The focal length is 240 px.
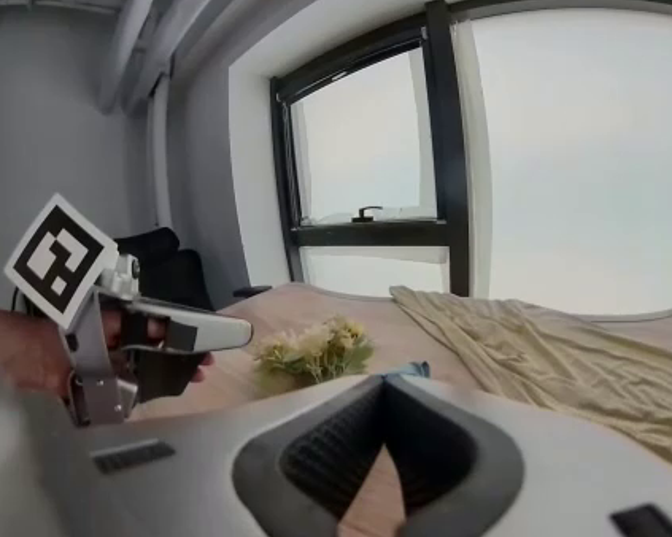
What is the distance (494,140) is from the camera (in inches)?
26.31

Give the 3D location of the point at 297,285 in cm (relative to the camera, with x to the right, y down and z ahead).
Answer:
(-15.3, 6.7, 96.9)

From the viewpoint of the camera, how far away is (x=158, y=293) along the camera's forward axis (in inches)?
42.56

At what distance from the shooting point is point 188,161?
1376mm

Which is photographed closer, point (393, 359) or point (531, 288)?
point (393, 359)

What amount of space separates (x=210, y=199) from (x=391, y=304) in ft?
3.762

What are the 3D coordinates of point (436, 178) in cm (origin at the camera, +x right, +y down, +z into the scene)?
(34.7, -31.9, 76.0)

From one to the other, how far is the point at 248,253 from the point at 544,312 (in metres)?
1.182

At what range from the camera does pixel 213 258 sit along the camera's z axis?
137.6 cm

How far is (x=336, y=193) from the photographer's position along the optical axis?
118.5cm

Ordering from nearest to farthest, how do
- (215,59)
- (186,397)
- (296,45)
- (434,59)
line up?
(186,397) → (434,59) → (296,45) → (215,59)

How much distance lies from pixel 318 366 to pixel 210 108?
1399 mm

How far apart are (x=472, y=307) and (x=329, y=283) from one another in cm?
91.0

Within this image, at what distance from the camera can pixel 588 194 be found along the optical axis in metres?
0.506

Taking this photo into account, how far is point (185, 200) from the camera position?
1505 mm

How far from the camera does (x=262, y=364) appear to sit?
0.462 meters

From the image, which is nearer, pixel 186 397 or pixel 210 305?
pixel 186 397
